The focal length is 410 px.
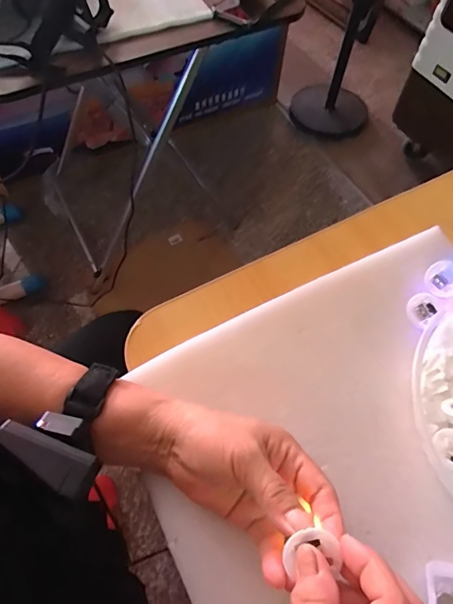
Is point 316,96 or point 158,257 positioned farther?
point 316,96

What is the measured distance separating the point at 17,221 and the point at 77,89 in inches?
17.88

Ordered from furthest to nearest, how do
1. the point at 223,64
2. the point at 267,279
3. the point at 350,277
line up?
the point at 223,64 > the point at 267,279 > the point at 350,277

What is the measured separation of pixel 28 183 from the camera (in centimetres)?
130.2

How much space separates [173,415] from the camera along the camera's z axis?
29.6 centimetres

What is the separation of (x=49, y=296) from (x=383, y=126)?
133.8 cm

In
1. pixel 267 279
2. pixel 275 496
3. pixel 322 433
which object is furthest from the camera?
pixel 267 279

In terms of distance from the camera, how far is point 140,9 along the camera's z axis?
2.256 ft

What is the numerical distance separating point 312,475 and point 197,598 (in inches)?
4.61

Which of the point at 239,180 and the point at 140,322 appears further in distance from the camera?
the point at 239,180

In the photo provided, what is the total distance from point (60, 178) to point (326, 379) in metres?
1.258

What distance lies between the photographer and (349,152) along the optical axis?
1544mm

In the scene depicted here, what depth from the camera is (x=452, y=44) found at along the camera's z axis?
1140 millimetres

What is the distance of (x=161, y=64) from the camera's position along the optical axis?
49.82 inches

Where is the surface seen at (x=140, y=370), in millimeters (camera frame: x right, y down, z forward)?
(-73, 58, 348)

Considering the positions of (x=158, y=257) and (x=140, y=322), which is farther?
(x=158, y=257)

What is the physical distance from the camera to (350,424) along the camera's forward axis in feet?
1.131

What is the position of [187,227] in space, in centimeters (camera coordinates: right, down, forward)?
(-13.0, -24.7, 134.6)

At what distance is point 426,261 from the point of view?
15.95 inches

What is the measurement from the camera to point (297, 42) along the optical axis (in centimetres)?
182.0

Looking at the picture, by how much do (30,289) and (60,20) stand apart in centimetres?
79.5

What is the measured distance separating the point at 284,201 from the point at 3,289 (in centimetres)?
97.0

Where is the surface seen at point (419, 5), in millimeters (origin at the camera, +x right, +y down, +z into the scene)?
(883, -1361, 1906)
